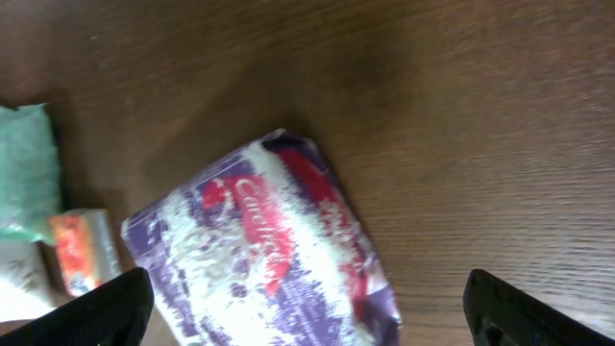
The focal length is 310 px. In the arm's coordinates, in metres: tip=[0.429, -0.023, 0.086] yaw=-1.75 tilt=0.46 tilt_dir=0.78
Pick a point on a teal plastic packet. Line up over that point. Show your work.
Teal plastic packet: at (29, 153)
Going straight down, the gripper lands at: (365, 208)
Error right in the picture ≈ -0.274 m
Error up in the picture ≈ 0.021 m
Picture right, in the arm's axes = (cos(yaw), sin(yaw)) = (cos(-1.75), sin(-1.75)) = (-0.178, -0.984)
Picture up, in the arm's axes = (-sin(yaw), cos(yaw)) = (0.984, -0.178)
Move = error right * picture right + error up * picture up = -0.274 * (-0.178, -0.984) + 0.021 * (0.984, -0.178) = (0.069, 0.266) m
Target = tip + move = (0.429, -0.023) + (0.069, 0.266) = (0.498, 0.243) m
Distance to move = sqrt(0.069^2 + 0.266^2) = 0.275 m
Lined up to begin with (within 0.02 m)? 0.275 >= 0.02, so no
